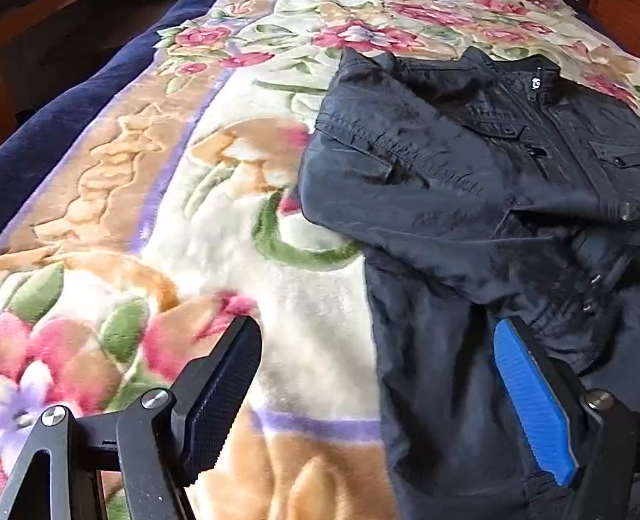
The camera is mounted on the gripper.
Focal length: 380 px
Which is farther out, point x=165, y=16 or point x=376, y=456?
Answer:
point x=165, y=16
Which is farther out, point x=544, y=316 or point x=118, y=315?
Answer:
point x=118, y=315
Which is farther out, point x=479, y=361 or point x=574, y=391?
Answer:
point x=479, y=361
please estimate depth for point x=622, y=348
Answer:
19.4 centimetres
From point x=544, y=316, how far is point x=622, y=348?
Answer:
6.9 centimetres
